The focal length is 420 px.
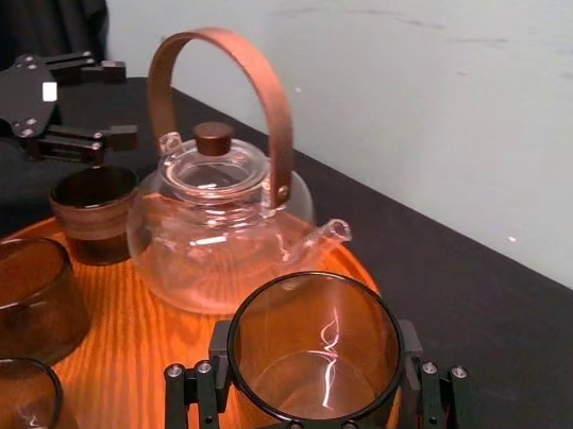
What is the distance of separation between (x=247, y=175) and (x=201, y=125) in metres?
0.050

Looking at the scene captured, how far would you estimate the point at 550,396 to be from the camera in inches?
10.56

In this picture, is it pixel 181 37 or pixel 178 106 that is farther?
pixel 178 106

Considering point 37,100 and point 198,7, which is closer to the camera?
point 37,100

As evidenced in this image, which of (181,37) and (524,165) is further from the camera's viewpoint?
(524,165)

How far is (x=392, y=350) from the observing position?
0.172m

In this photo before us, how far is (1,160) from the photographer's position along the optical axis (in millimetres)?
519

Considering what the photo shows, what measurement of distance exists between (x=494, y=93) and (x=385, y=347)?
279mm

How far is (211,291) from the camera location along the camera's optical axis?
29.4 centimetres

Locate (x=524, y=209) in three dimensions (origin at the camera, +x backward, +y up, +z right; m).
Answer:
(-0.374, 0.004, 0.218)

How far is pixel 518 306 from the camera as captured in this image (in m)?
0.335

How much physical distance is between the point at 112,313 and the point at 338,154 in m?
0.326

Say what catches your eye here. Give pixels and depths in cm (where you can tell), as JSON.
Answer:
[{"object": "glass", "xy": [315, 344]}, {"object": "tray", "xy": [149, 342], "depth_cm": 29.3}]

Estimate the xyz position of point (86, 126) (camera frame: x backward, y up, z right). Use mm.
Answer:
(-613, 128, -291)

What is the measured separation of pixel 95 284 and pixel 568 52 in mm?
410

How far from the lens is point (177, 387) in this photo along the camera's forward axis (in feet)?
0.489

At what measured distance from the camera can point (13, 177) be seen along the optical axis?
1.588 feet

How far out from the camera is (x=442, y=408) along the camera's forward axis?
144 millimetres
